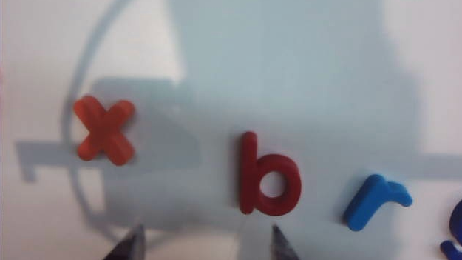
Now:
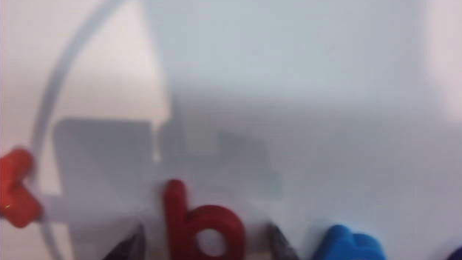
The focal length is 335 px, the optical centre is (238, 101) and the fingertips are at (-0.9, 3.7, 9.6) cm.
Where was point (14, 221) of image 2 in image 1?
[114, 160]
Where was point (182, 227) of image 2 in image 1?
[252, 169]
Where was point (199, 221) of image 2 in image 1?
[266, 165]
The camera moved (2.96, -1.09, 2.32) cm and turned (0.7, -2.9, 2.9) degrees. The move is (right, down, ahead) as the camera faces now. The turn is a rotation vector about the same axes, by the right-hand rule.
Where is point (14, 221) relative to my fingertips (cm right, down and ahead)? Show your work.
Match in image 1: (114, 160)
Lens distortion: small
Corrected for the turn = (114, 160) rotated by (-0.7, 2.9, -2.9) degrees = (136, 169)
Disparity in x = 136 − 14 = 122 px
Pixels from centre = 136 − 238 = -102 px
Depth = (focal length × move right − pixels from centre × move ahead) ÷ disparity = (335 × 2.96 − (-102) × 2.32) ÷ 122 = (991.6 − (-236.64)) ÷ 122 = 1228.24 ÷ 122 = 10.1 cm
Right of the camera = (x − centre x) × depth ÷ focal length = (14 − 238) × 10.1 ÷ 335 = -6.8 cm
Down from the camera = (y − centre y) × depth ÷ focal length = (221 − 101) × 10.1 ÷ 335 = 3.6 cm
From the fingertips = (right, down, depth) − fingertips = (-6.8, 3.6, 10.1) − (-0.9, 3.7, 9.6) = (-5.9, -0.1, 0.5) cm
Between the fingers? no
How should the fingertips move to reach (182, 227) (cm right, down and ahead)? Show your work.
Match in image 1: (252, 169)
Lens distortion: small
Corrected for the turn = (252, 169) rotated by (-0.7, 2.9, -2.9) degrees = (273, 172)
Disparity in x = 273 − 182 = 91 px
Pixels from centre = 273 − 238 = 35 px
Depth = (focal length × move right − pixels from centre × move ahead) ÷ disparity = (335 × 2.96 − 35 × 2.32) ÷ 91 = (991.6 − 81.2) ÷ 91 = 910.4 ÷ 91 = 10.0 cm
Right of the camera = (x − centre x) × depth ÷ focal length = (182 − 238) × 10.0 ÷ 335 = -1.7 cm
Down from the camera = (y − centre y) × depth ÷ focal length = (227 − 101) × 10.0 ÷ 335 = 3.8 cm
From the fingertips = (right, down, depth) − fingertips = (-1.7, 3.8, 10.0) − (-0.9, 3.7, 9.6) = (-0.8, 0.1, 0.4) cm
Between the fingers? yes
